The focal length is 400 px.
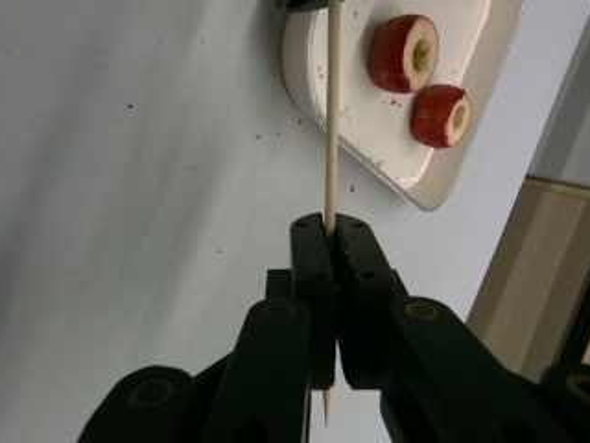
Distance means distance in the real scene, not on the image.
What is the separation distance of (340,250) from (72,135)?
68mm

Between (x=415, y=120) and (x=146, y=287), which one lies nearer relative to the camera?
(x=146, y=287)

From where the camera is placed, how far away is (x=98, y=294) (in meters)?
0.110

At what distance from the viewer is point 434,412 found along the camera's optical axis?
0.055 metres

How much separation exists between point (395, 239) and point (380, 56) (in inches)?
4.47

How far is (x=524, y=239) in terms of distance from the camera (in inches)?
44.20

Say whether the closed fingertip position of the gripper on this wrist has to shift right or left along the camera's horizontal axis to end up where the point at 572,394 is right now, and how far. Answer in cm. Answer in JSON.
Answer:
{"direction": "right", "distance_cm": 2.9}

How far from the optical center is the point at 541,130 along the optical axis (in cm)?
41.4

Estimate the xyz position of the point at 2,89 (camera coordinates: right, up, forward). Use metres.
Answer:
(-0.060, 0.027, 0.081)

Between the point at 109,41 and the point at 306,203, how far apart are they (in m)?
0.094

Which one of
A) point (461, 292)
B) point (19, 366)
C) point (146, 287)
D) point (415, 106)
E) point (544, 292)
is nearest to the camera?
point (19, 366)

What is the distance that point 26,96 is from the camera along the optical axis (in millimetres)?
85

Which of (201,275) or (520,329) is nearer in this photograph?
(201,275)

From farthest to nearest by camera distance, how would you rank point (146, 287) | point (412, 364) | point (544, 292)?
point (544, 292) > point (146, 287) > point (412, 364)

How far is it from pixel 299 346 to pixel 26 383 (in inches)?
3.30

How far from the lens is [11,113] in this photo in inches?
3.29

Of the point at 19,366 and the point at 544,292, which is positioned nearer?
the point at 19,366

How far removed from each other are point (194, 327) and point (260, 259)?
35mm

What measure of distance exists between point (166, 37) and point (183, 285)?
2.90 inches

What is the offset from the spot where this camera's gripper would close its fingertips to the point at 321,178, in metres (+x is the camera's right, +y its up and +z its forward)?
(0.003, 0.025, 0.055)

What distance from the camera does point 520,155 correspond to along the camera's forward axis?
385 mm

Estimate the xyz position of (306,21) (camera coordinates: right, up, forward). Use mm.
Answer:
(3, 57, 114)

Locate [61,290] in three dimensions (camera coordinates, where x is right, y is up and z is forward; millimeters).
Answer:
(-60, -18, 102)

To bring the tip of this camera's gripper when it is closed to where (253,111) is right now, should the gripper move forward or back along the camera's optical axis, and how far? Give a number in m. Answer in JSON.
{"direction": "forward", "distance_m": 0.019}

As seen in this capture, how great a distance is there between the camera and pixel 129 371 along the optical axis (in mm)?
125

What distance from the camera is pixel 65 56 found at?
8.8 cm

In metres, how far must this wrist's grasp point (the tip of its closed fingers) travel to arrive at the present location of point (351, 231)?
0.018
